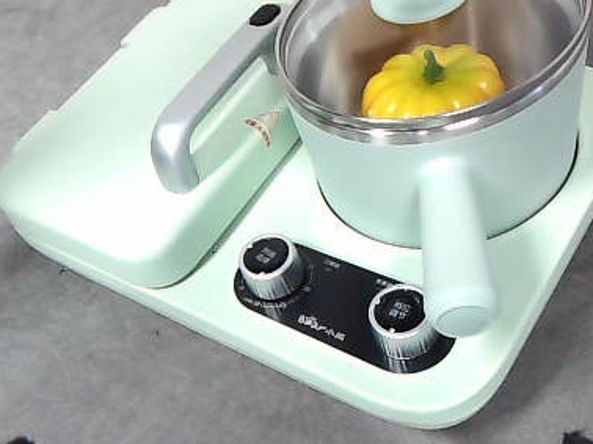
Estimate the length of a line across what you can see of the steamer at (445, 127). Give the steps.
Real size ≈ 14.7 cm
Opposite edges: (293, 111), (574, 142)
Size in the image = sqrt((574 - 293)^2 + (142 - 111)^2) = 283 px
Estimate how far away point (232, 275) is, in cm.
41.3
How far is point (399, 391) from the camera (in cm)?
34.5
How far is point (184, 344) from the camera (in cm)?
46.4
